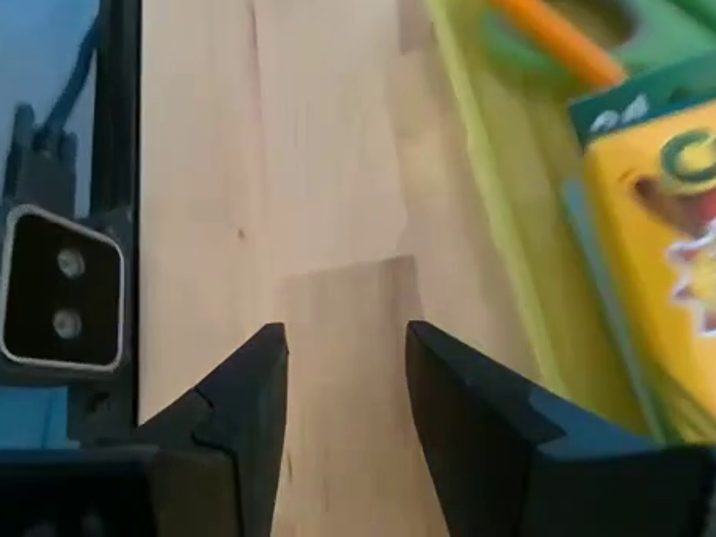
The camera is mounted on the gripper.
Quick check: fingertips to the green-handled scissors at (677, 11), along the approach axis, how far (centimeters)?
5.9cm along the approach axis.
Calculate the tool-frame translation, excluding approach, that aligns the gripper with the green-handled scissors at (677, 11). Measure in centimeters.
Go 9.2cm right and 7.0cm up.
